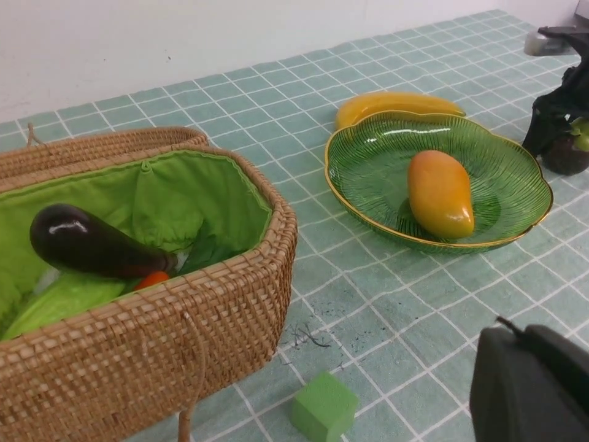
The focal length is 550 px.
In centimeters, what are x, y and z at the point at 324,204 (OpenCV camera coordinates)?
(3.4, -1.9, 61.7)

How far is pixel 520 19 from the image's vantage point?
1077 millimetres

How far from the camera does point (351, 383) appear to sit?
45.7 centimetres

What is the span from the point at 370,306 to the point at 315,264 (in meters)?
0.069

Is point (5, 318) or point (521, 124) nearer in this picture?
point (5, 318)

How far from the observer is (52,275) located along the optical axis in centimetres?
44.2

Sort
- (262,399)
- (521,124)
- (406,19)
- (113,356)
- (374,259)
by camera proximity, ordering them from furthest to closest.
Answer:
(406,19) → (521,124) → (374,259) → (262,399) → (113,356)

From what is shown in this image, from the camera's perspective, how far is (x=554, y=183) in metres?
0.669

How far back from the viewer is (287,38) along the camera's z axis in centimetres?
87.0

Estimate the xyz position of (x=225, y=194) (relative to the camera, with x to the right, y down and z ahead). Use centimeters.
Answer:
(-5.8, -2.2, 46.4)

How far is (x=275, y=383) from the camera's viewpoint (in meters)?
0.448

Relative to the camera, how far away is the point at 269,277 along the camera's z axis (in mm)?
375

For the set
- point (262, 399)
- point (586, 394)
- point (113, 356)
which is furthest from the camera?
point (262, 399)

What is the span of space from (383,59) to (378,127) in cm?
26.8

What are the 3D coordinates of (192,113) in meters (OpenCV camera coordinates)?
(-0.137, -0.144, 0.749)

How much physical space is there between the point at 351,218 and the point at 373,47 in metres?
0.451

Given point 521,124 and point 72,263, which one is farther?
point 521,124

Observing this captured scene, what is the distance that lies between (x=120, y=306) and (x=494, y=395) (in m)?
0.271

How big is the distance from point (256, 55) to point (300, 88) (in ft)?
0.329

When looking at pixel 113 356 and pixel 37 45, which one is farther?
pixel 37 45

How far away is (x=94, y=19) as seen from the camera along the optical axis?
27.37 inches

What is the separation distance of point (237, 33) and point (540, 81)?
47.5cm

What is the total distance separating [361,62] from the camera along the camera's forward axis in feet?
2.919
